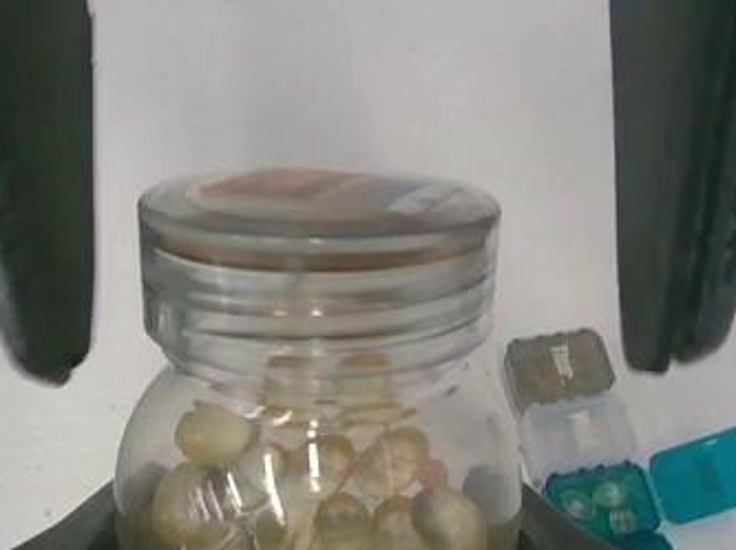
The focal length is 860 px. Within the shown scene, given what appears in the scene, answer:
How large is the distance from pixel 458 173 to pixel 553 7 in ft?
0.402

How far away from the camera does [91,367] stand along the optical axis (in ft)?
1.184

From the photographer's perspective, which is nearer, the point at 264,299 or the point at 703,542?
the point at 264,299

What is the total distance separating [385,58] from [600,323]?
0.177 metres

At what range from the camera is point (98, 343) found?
0.367 meters

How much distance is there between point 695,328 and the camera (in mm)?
91

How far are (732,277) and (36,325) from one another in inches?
2.93

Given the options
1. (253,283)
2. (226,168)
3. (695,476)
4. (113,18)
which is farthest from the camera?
(113,18)

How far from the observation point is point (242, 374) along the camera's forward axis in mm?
84

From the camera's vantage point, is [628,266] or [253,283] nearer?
[253,283]

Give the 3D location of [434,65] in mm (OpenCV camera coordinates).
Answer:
(33, -105, 454)

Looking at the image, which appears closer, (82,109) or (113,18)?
(82,109)

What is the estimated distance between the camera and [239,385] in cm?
8.4

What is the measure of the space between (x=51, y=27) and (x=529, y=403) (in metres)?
0.267

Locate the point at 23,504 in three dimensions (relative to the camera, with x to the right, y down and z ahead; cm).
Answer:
(-13.8, 9.1, 32.9)

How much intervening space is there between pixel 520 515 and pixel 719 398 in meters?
0.283

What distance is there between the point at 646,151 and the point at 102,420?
0.973 ft

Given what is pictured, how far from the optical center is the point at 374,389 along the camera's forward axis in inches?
3.33

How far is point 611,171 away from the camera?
1.391 feet

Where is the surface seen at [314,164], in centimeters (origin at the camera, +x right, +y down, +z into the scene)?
(-2.6, -5.1, 41.7)

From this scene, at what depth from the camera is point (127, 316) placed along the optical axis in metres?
0.373

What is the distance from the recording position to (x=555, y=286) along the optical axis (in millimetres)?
390

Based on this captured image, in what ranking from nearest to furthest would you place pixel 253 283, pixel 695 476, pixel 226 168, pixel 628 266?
pixel 253 283, pixel 628 266, pixel 695 476, pixel 226 168
